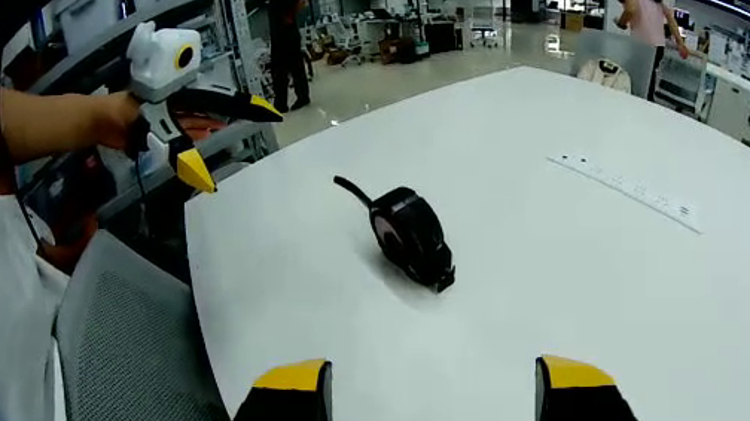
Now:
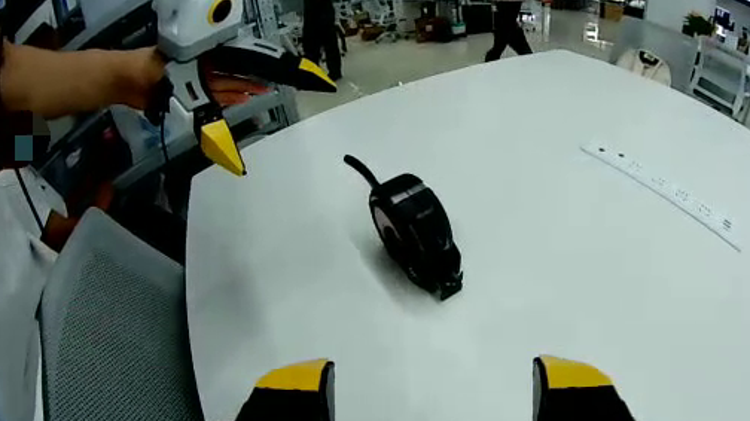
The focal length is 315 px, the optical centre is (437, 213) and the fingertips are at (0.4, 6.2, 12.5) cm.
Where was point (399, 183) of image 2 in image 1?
[396, 195]
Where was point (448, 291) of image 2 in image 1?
[443, 284]
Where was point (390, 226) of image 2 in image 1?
[392, 232]
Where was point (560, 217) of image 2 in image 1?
[534, 219]
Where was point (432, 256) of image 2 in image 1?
[427, 256]
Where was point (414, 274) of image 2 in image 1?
[413, 271]
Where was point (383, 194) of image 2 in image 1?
[383, 204]
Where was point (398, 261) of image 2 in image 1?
[396, 262]
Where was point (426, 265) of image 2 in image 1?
[423, 264]
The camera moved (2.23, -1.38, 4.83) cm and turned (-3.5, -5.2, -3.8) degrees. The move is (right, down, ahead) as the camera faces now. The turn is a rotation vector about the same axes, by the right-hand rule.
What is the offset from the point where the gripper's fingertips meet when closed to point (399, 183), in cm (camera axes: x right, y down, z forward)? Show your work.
In image 1: (396, 195)
Lens distortion: small
Corrected for the turn = (396, 195) rotated by (3.5, 5.2, 3.8) degrees = (427, 174)
Shift in x = 427 - 399 = 28 px
Pixels from centre = 427 - 437 = -10 px
Depth = (focal length * move right - pixels from centre * move ahead) / shift = (315 * 2.23 - (-10) * 4.83) / 28 = (702.45 - (-48.3)) / 28 = 750.75 / 28 = 26.8 cm
Right of the camera = (x - centre x) * depth / focal length = (399 - 437) * 26.8 / 315 = -3.2 cm
Down from the camera = (y - centre y) * depth / focal length = (183 - 213) * 26.8 / 315 = -2.6 cm
From the fingertips = (right, down, depth) - fingertips = (-3.2, -2.6, 26.8) - (0.4, 6.2, 12.5) = (-3.6, -8.8, 14.3) cm
Between the fingers? no
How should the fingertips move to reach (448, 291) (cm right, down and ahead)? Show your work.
In image 1: (443, 284)
Lens distortion: small
Corrected for the turn = (443, 284) rotated by (3.5, 5.2, 3.8) degrees = (467, 266)
Shift in y = 266 - 291 = -25 px
Pixels from centre = 266 - 213 = 53 px
Depth = (focal length * move down - pixels from centre * move ahead) / shift = (315 * (-1.38) - 53 * 4.83) / (-25) = (-434.7 - 255.99) / (-25) = -690.69 / (-25) = 27.6 cm
Right of the camera = (x - centre x) * depth / focal length = (448 - 437) * 27.6 / 315 = 1.0 cm
Down from the camera = (y - centre y) * depth / focal length = (291 - 213) * 27.6 / 315 = 6.8 cm
From the fingertips = (right, down, depth) - fingertips = (1.0, 6.8, 27.6) - (0.4, 6.2, 12.5) = (0.6, 0.6, 15.1) cm
Between the fingers? no
